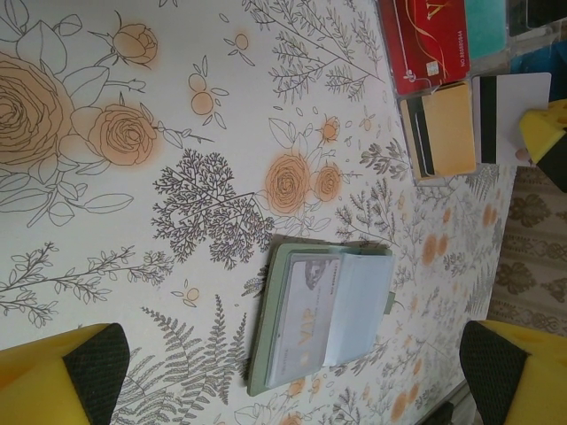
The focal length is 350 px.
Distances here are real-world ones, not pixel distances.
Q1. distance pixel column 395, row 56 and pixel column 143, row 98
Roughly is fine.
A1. The distance is about 214 millimeters.

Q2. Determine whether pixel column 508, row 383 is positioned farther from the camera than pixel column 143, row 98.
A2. no

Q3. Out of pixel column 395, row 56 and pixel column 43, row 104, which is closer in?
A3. The nearer one is pixel column 43, row 104.

